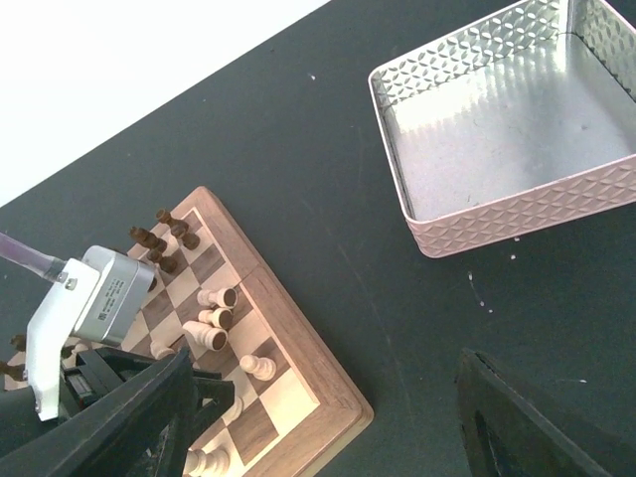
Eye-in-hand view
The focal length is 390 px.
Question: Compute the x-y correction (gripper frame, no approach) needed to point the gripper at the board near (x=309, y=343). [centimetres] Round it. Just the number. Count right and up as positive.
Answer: -1, -11

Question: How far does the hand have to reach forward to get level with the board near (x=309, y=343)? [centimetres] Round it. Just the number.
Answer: 14

